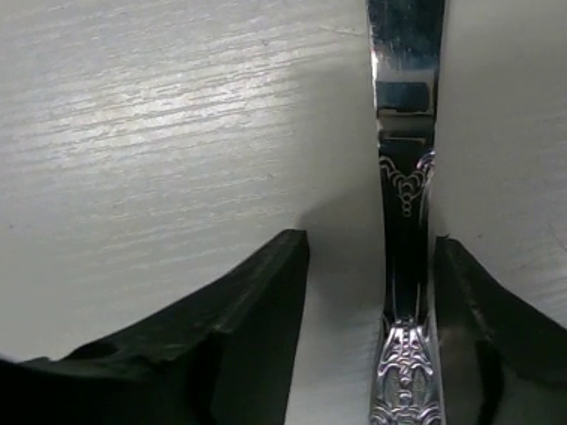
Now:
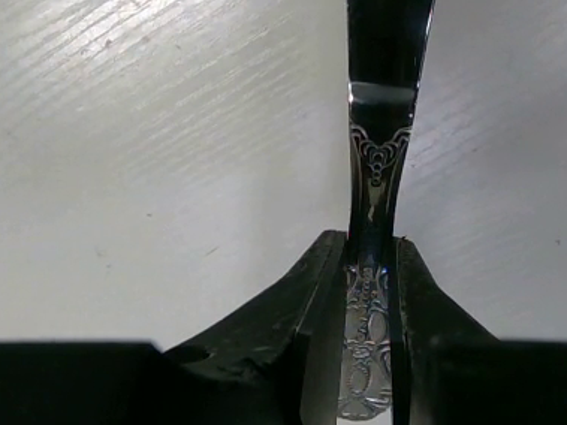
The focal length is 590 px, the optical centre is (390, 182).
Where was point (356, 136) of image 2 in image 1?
moved
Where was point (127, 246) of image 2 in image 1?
out of view
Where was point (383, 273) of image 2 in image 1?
on the gripper
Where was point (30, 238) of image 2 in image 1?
out of view
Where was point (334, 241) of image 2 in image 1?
on the gripper
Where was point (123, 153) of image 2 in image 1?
out of view
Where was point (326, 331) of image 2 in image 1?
on the gripper
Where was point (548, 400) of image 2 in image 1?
on the gripper
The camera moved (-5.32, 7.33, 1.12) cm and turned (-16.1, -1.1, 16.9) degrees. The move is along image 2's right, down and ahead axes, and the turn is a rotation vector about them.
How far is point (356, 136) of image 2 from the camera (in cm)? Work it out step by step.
Same point in image 1: it moved, so can't triangulate
Estimated depth ≈ 13.0 cm
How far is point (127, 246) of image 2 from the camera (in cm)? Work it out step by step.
Same point in image 1: out of view, so can't triangulate
Estimated depth ≈ 19.8 cm
